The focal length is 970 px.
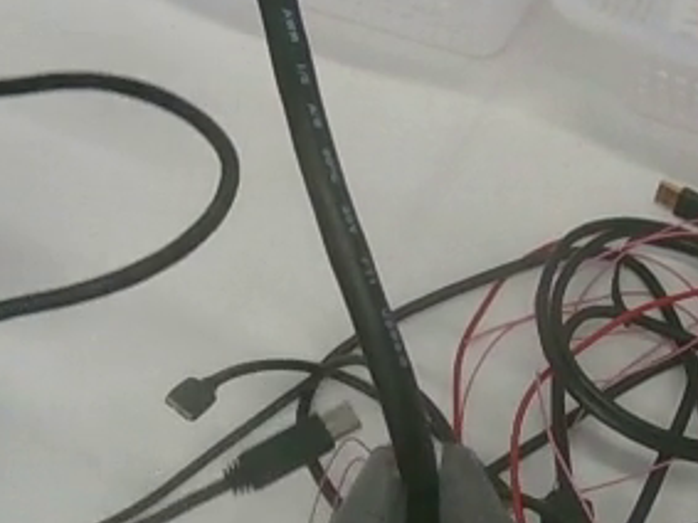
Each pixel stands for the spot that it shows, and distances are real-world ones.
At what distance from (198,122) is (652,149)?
0.267 metres

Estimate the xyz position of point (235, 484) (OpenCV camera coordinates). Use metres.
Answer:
(-0.055, 0.110, 0.478)

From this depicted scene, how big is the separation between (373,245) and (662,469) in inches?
7.67

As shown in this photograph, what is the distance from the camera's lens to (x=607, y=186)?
525mm

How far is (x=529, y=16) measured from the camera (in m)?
0.593

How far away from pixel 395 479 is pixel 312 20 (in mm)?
530

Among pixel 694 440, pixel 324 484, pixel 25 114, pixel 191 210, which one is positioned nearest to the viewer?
pixel 694 440

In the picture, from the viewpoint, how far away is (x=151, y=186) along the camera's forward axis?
0.584 m

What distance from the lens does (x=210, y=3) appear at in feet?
2.125

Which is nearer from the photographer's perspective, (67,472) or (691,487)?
(691,487)

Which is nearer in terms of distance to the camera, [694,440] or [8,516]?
[694,440]

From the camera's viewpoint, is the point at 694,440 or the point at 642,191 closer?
the point at 694,440

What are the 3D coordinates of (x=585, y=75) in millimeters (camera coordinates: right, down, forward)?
(139, -108, 563)

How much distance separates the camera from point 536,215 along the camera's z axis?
20.59 inches

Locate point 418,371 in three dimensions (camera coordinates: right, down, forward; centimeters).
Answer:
(3.7, 5.5, 48.9)

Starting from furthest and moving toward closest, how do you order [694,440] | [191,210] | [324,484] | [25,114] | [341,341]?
[25,114]
[191,210]
[341,341]
[324,484]
[694,440]

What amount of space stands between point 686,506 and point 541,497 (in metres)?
0.068

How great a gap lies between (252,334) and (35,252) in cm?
14.7

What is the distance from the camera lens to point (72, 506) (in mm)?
490

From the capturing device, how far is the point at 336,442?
47.8 cm

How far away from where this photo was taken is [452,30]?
0.547 metres

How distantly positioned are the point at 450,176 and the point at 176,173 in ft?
0.531

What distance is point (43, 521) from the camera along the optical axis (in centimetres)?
48.9
